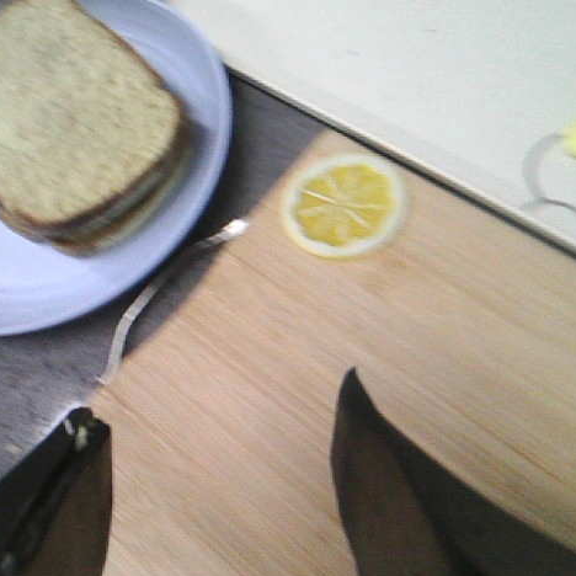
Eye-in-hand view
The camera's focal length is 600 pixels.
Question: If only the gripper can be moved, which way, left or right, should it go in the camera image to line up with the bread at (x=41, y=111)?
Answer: Left.

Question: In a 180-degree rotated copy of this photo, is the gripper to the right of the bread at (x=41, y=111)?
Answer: No.

